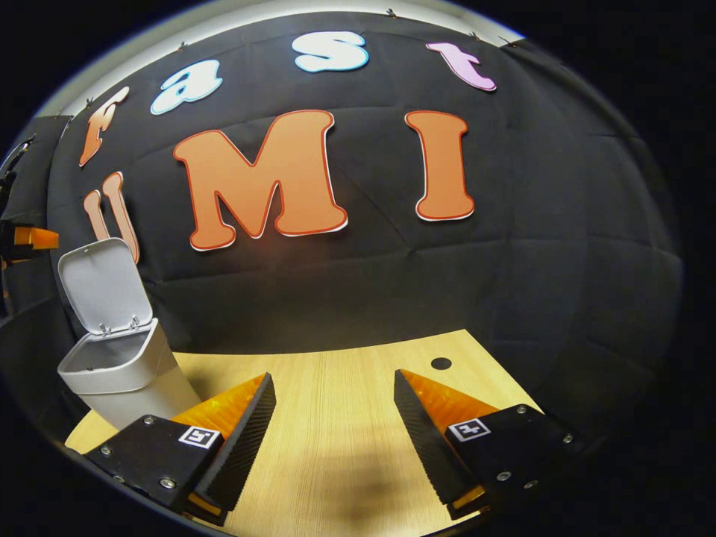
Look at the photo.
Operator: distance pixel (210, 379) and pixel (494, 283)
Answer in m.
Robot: 0.889 metres
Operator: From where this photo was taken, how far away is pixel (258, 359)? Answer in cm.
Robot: 63.8 centimetres
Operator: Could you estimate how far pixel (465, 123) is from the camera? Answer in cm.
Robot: 45.9 centimetres
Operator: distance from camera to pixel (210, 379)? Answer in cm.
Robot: 52.8 centimetres
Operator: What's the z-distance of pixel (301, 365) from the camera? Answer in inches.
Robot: 23.6 inches
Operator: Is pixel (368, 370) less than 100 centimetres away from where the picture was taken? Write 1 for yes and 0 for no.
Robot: 1
